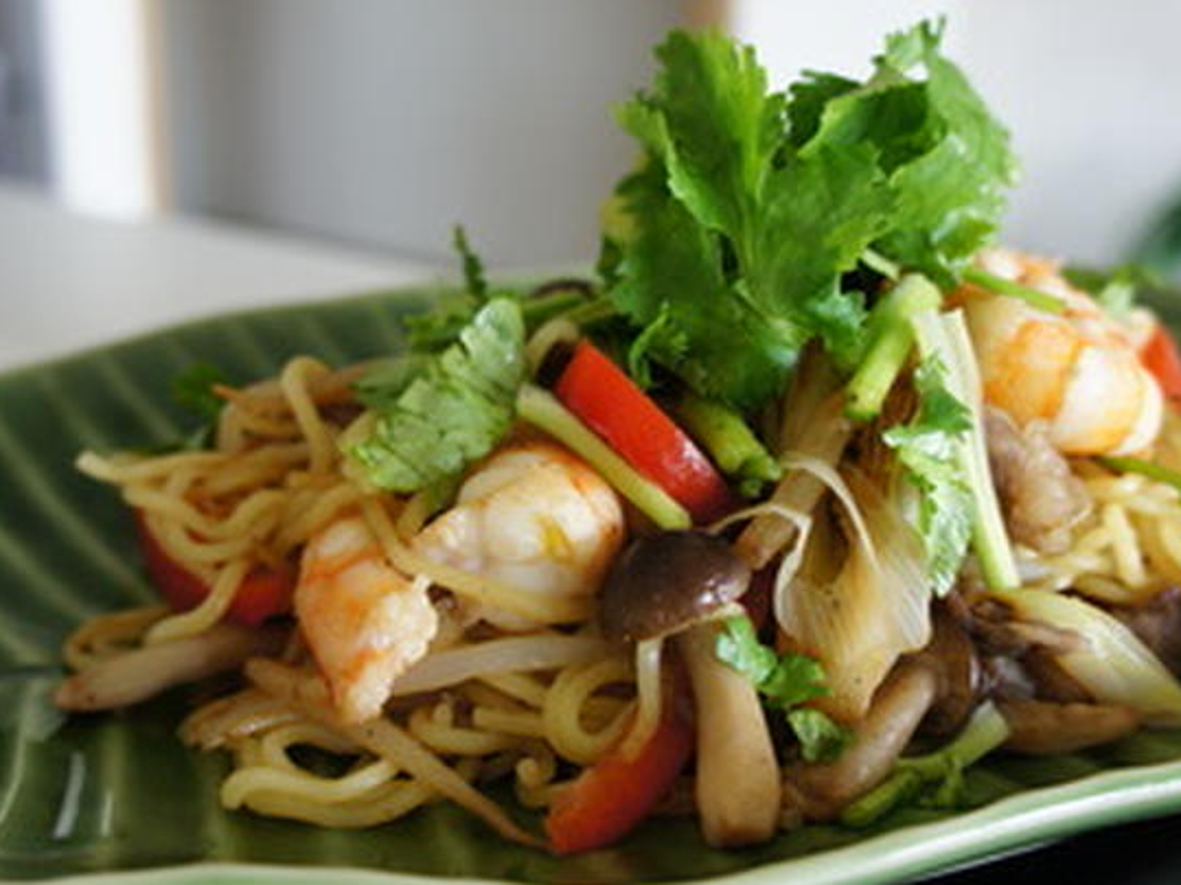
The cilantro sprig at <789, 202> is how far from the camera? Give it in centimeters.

Estimated at 47.0 cm.

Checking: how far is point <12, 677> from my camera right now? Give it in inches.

19.8 in from the camera.

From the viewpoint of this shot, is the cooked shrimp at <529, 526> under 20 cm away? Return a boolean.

False

